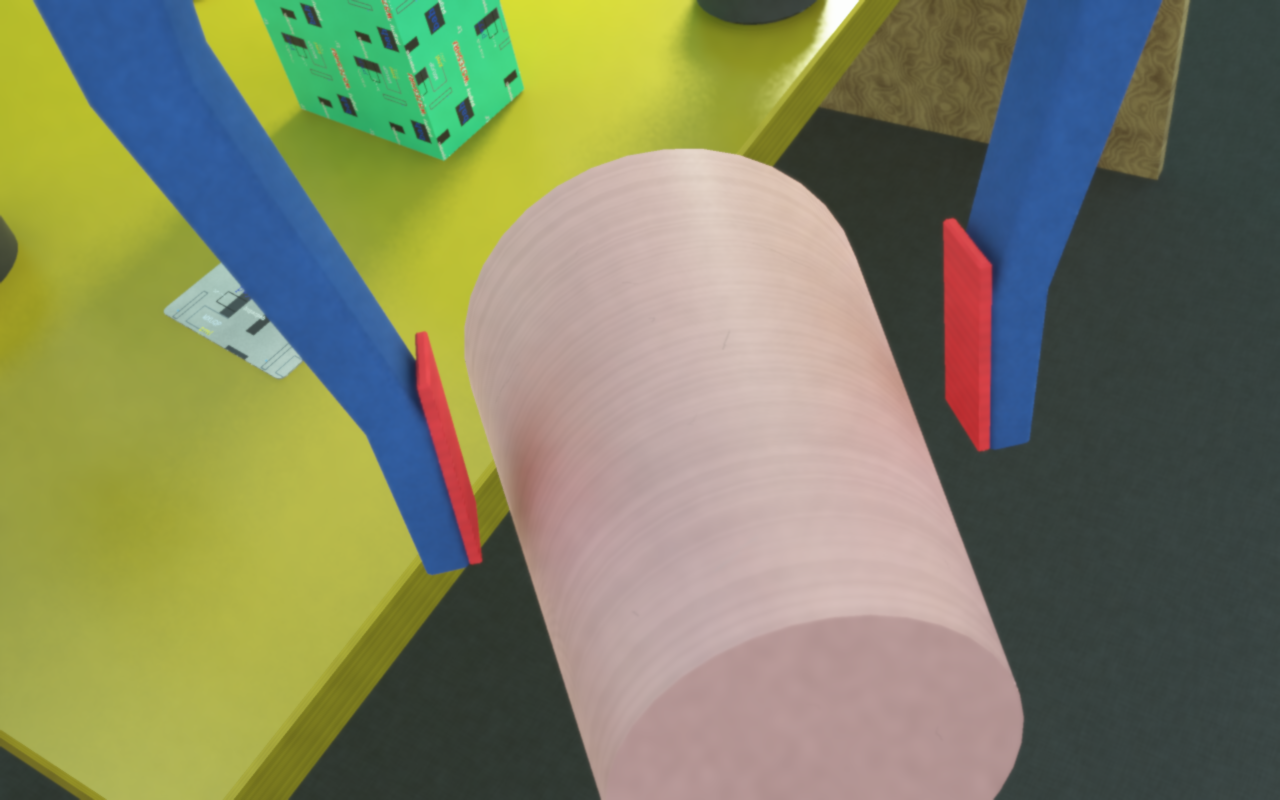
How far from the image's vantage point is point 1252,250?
56.11 inches

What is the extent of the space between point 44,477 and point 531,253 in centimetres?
41.4

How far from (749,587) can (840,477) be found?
21 mm

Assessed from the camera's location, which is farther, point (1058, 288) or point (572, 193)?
point (1058, 288)

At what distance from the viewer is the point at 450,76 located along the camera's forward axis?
62.9 centimetres

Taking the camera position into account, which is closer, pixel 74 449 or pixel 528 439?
pixel 528 439

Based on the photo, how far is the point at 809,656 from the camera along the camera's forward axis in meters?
0.14

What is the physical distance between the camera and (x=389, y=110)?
645 mm

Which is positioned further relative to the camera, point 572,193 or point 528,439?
point 572,193

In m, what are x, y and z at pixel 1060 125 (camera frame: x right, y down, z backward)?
(0.051, -0.033, -0.160)

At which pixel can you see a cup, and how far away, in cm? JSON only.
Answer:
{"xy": [731, 497], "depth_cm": 15.6}

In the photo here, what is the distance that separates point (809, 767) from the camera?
0.15 metres

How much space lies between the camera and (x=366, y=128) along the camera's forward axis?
671 millimetres

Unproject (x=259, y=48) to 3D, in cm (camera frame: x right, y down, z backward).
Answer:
(-21.6, -19.9, -74.8)

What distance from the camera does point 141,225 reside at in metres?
0.66

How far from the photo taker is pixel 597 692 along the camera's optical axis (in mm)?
155

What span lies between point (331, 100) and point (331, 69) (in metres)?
0.02

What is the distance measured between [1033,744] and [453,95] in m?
0.76
